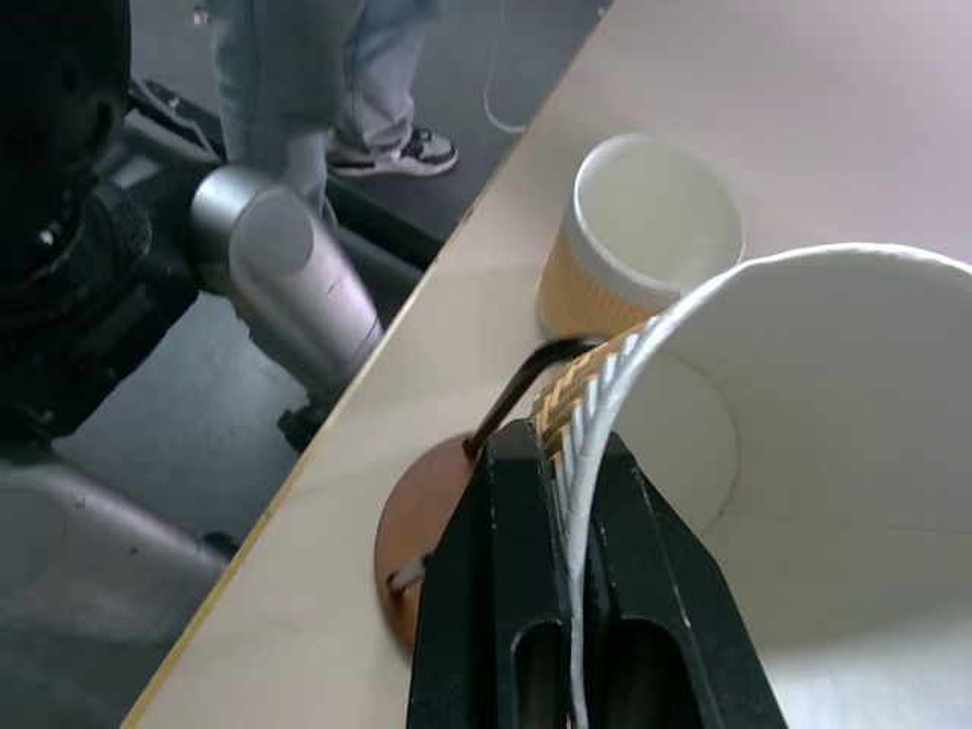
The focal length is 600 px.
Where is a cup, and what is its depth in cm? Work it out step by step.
Location: (653, 227)
Opposite edges: (541, 284), (714, 175)
Size in the image = sqrt((714 - 541)**2 + (284 - 175)**2) = 204 px
True size ~ 8.8 cm
Distance from the camera = focal length * true size / size in the image = 600 * 8.8 / 204 = 25.9 cm
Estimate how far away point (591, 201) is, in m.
0.25
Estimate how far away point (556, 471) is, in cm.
7.2
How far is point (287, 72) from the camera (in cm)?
71.2
